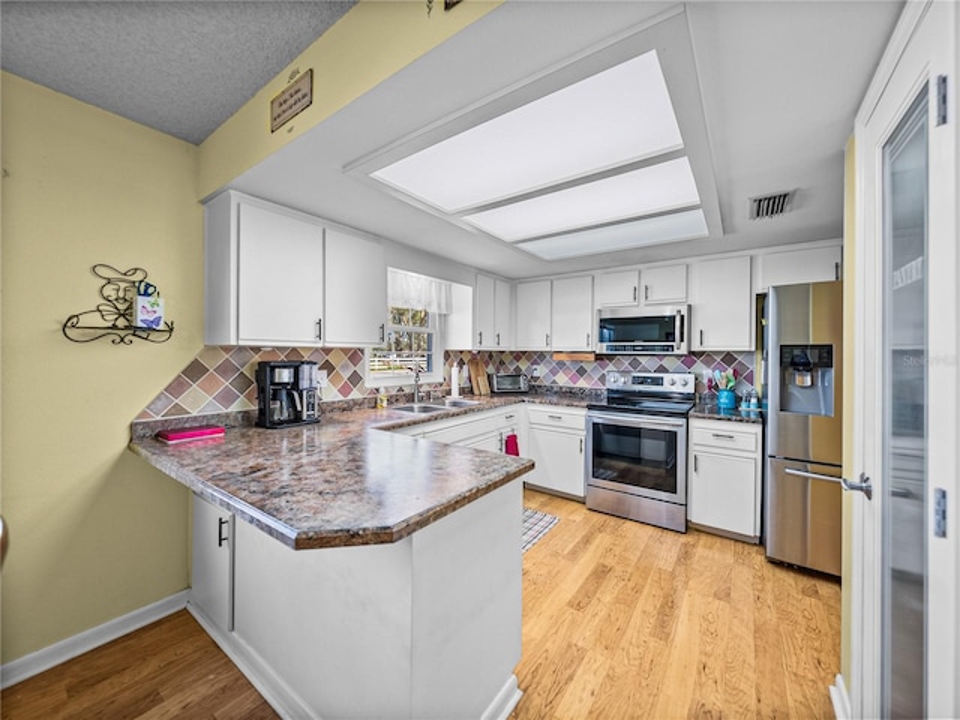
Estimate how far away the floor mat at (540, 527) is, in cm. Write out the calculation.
Edges: (526, 508), (526, 552)
Physical span ≈ 32.9 cm
Apparent span = 552 − 508 = 44 px
Focal length ≈ 390 px
Distance from the camera = focal length × physical span / apparent span = 390 × 32.9 / 44 = 291.6 cm
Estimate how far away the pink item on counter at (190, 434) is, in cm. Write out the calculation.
Edges: (155, 438), (226, 430)
Physical span ≈ 34.0 cm
Apparent span = √((226 − 155)² + (438 − 430)²) = 71 px
Distance from the camera = focal length × physical span / apparent span = 390 × 34.0 / 71 = 186.8 cm
